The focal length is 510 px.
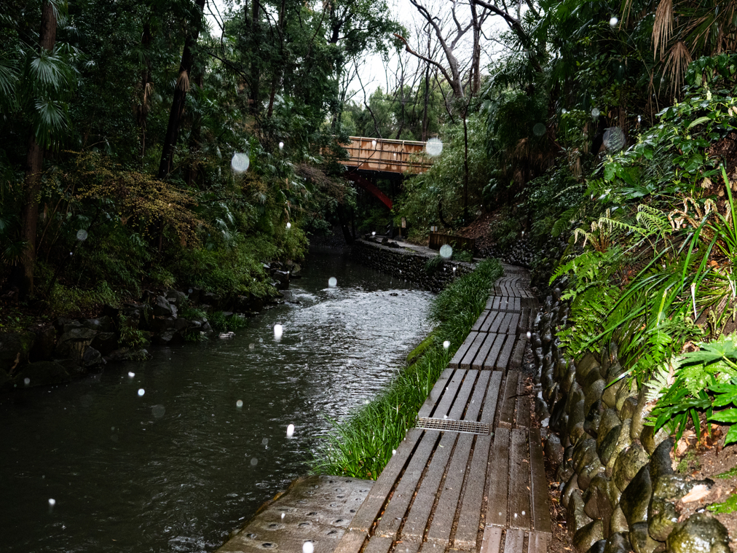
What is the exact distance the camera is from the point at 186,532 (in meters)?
3.64

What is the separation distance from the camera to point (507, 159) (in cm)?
1621

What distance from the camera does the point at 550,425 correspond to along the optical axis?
3.59 m

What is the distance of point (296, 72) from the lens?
13.8m

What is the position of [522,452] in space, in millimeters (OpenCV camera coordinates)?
(977, 1113, 3261)

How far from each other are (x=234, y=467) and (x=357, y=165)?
22757 millimetres

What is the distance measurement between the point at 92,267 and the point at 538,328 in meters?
6.59

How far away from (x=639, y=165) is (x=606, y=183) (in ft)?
1.62

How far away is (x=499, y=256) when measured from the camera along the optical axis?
1702 cm

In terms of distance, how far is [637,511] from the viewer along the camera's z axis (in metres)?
1.93

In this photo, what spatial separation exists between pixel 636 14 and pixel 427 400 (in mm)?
4774

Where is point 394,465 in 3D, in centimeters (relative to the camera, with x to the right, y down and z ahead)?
(16, 114, 312)

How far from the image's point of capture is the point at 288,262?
674 inches

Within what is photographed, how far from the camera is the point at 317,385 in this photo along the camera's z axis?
6929 millimetres

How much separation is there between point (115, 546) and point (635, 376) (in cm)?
341

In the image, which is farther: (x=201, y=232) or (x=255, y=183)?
(x=255, y=183)

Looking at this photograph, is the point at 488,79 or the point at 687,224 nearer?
the point at 687,224

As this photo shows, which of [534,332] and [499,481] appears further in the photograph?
[534,332]

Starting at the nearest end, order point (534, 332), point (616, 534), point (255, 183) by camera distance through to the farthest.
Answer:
point (616, 534)
point (534, 332)
point (255, 183)

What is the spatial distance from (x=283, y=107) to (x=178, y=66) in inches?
217

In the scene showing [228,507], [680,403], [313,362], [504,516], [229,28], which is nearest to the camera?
[680,403]

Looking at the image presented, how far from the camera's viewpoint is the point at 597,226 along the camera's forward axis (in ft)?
11.8

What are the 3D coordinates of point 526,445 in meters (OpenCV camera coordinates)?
(1.04, 1.10, 3.36)
